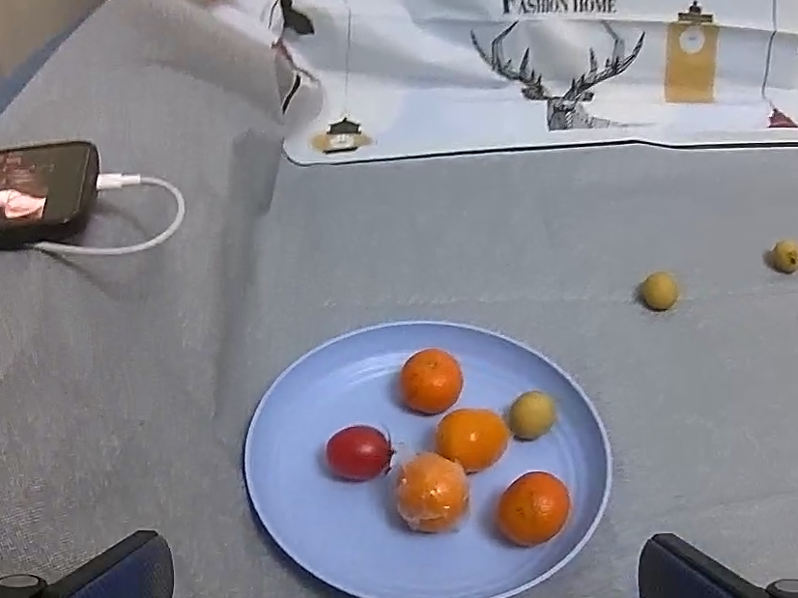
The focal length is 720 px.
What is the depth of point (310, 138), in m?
0.679
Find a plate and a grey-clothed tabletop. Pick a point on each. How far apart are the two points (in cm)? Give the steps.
Plate: pixel (286, 484), depth ≈ 38.2 cm
Grey-clothed tabletop: pixel (43, 396), depth ≈ 27.2 cm
Difference across the image ≈ 10.0 cm
Depth difference = 38.2 − 27.2 = 11.0 cm
Straight-line distance = √(difference across the image² + depth difference²) = √(10.0² + 11.0²) = 14.9 cm
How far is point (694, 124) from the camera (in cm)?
68.1
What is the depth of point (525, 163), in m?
0.649
